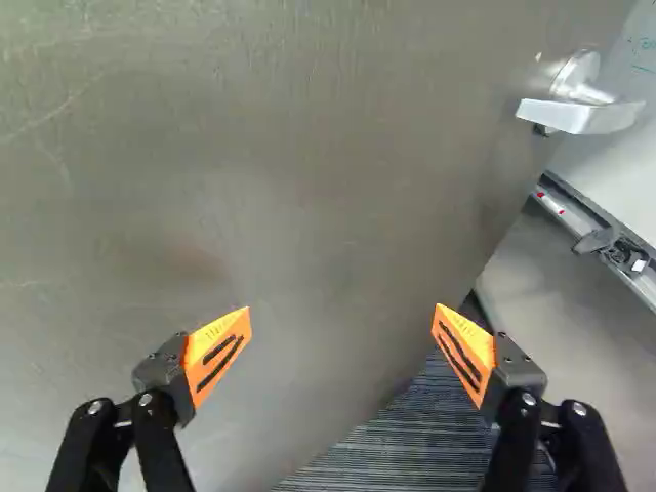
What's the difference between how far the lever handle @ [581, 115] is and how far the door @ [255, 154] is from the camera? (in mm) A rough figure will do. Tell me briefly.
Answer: It's 55 millimetres deeper.
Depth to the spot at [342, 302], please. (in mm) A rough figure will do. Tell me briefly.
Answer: About 294 millimetres.
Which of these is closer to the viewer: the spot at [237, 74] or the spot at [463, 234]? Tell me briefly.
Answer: The spot at [237, 74] is nearer.
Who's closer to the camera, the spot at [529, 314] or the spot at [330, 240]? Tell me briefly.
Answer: The spot at [330, 240] is nearer the lens.
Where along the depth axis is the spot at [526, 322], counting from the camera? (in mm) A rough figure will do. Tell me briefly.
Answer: It's roughly 1046 millimetres from the lens.
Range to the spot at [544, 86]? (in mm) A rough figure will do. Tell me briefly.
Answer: The depth is 237 millimetres.
